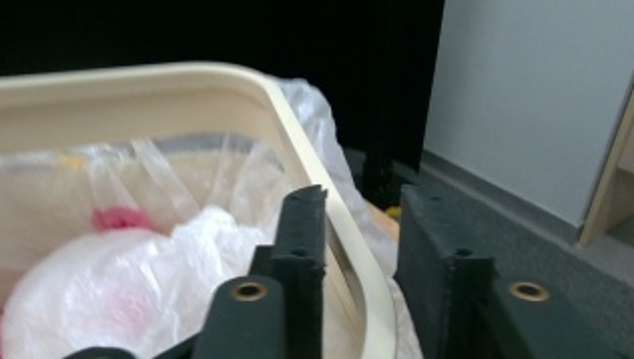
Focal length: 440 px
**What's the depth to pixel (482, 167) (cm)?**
~171.0 cm

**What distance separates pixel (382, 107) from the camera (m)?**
~1.586 m

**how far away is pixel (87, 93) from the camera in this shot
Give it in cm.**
~20.1 cm

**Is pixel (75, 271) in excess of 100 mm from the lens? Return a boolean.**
true

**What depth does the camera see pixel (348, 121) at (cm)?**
~174.2 cm

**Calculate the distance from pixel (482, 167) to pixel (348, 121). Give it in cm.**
~56.1 cm

